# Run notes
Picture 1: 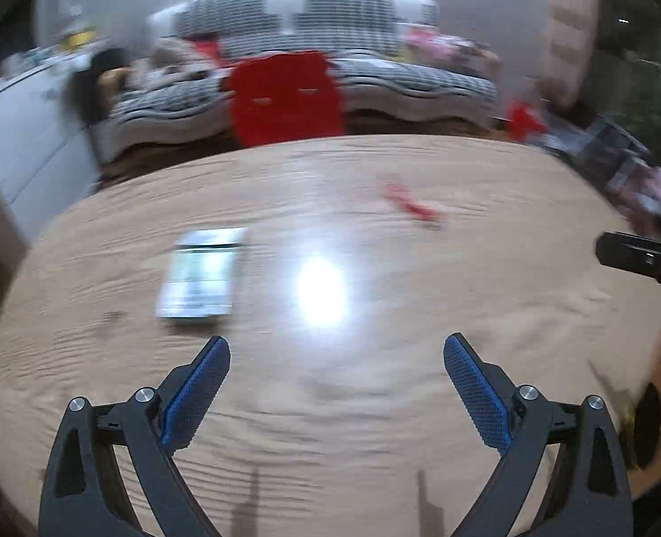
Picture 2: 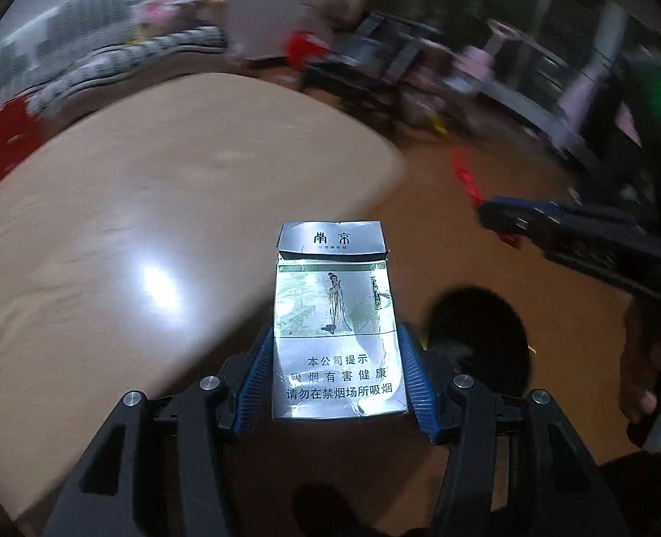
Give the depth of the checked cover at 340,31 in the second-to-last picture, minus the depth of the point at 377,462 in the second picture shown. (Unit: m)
0.532
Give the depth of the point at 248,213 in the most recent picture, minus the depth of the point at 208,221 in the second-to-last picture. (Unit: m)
-0.077
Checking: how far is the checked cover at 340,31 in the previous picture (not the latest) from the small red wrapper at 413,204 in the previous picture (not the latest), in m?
1.338
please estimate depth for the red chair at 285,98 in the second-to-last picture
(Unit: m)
0.631
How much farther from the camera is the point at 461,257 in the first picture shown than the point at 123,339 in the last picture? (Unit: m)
0.120
